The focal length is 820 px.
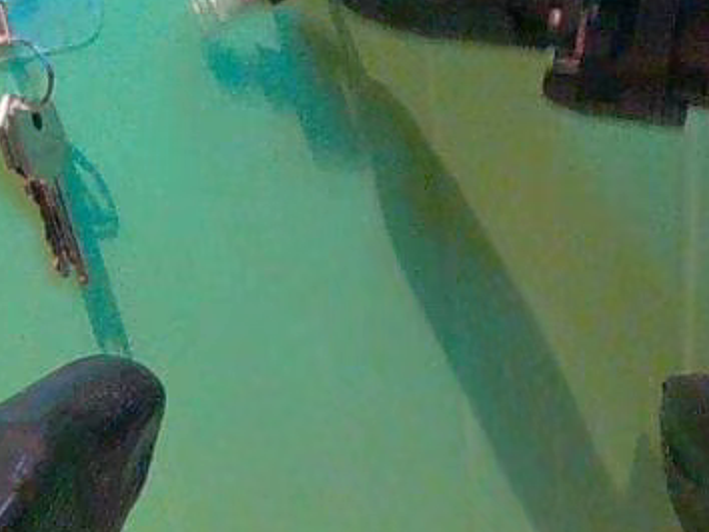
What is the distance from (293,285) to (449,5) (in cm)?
10.6

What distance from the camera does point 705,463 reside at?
0.089m

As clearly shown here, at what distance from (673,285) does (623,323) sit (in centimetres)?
2.8

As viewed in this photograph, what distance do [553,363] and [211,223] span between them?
15.4cm

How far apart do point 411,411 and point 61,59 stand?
168mm

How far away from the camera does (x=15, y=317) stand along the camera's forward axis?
0.228 m

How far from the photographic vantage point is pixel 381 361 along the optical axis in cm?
28.8

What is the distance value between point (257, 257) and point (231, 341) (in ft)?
0.093

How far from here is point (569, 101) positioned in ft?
0.604

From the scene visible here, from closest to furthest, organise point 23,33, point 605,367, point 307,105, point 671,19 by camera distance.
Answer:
point 671,19, point 23,33, point 307,105, point 605,367

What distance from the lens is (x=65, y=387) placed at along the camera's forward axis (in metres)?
0.082

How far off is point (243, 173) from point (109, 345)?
2.58 inches

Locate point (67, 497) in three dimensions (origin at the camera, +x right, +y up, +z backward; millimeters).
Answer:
(-26, -21, -71)

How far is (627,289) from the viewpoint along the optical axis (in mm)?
332

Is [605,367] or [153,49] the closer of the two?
[153,49]

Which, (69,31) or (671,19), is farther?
(69,31)

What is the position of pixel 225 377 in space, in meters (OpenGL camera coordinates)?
(-0.042, -0.036, -0.262)

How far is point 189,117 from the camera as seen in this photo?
0.237m

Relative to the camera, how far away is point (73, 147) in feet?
0.737

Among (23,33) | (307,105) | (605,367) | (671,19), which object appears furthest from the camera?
(605,367)

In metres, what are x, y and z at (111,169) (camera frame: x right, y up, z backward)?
(-0.068, 0.027, -0.230)

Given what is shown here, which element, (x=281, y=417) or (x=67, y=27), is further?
(x=281, y=417)

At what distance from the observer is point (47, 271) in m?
0.229
